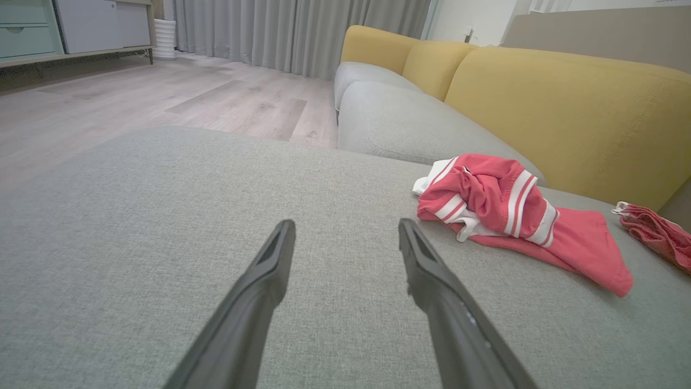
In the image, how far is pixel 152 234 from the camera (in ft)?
0.735

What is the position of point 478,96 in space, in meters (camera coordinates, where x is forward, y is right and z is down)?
(1.249, 0.630, -0.524)

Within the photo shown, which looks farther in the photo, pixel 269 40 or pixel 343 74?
pixel 269 40

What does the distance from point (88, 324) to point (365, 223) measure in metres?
0.232

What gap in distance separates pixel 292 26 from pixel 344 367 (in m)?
3.862

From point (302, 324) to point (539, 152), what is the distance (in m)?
0.953

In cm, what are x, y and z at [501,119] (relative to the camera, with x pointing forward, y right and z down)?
(104.9, 62.3, -35.1)

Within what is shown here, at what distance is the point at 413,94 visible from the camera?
4.459 ft

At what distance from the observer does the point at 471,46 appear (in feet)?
5.005

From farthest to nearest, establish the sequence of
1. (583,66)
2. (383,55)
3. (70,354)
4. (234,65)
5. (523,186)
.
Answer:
(234,65) → (383,55) → (583,66) → (523,186) → (70,354)

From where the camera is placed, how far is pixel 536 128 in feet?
2.808

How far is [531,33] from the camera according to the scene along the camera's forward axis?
138.4 centimetres

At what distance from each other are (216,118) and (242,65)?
215.6 cm

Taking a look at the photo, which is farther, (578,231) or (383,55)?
(383,55)

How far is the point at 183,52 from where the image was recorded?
128.49 inches

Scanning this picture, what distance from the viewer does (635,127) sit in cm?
59.4

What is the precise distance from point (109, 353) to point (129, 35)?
2.854 meters

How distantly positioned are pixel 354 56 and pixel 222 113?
1.591 meters

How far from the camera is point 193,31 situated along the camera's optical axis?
3.175 m

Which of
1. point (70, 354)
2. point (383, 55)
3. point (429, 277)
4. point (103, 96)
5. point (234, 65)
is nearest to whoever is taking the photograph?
point (429, 277)

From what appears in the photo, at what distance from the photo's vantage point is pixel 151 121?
1315mm

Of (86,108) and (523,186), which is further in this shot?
(86,108)

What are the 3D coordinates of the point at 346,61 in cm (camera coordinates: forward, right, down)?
(252.5, 0.4, -139.5)
